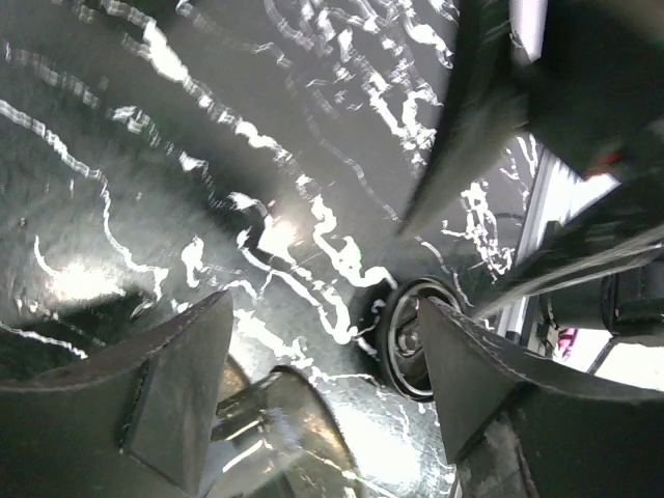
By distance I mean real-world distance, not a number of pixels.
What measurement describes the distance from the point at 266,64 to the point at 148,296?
0.148 m

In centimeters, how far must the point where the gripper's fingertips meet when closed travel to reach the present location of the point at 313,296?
10.3

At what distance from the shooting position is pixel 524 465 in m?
0.072

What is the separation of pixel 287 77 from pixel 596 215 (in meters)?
0.191

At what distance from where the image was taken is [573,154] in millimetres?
168

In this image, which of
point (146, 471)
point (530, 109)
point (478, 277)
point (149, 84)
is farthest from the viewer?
point (478, 277)

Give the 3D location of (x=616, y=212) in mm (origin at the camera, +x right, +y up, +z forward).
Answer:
(84, 12, 119)

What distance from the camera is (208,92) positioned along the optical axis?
21.2 centimetres

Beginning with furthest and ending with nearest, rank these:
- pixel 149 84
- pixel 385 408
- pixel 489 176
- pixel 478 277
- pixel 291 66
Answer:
1. pixel 489 176
2. pixel 478 277
3. pixel 385 408
4. pixel 291 66
5. pixel 149 84

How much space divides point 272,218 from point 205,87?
0.255ft

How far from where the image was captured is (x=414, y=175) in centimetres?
32.8

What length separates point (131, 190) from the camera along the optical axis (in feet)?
0.603

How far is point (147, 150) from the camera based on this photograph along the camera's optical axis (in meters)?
0.190

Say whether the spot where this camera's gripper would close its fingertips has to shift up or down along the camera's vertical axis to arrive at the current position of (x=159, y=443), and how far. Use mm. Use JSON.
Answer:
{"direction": "down", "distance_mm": 21}

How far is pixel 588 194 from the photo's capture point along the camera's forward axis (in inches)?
23.80

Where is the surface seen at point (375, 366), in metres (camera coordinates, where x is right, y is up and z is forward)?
(0.029, -0.080, 0.284)

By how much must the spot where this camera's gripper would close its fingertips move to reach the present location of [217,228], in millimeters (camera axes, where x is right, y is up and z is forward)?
(-59, 32, 62)

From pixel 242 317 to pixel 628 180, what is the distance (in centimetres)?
17.8

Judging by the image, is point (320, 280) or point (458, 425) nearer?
point (458, 425)

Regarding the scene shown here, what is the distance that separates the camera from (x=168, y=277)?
193 mm

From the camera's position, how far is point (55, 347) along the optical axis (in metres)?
0.161

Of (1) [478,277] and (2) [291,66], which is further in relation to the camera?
(1) [478,277]

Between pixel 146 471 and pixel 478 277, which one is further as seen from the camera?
pixel 478 277

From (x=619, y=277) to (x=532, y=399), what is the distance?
0.417m

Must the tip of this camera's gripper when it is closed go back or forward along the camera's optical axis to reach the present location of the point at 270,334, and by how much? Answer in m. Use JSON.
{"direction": "forward", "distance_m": 0.079}

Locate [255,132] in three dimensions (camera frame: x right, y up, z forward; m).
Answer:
(-0.044, 0.069, 0.230)

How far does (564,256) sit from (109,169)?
0.188 metres
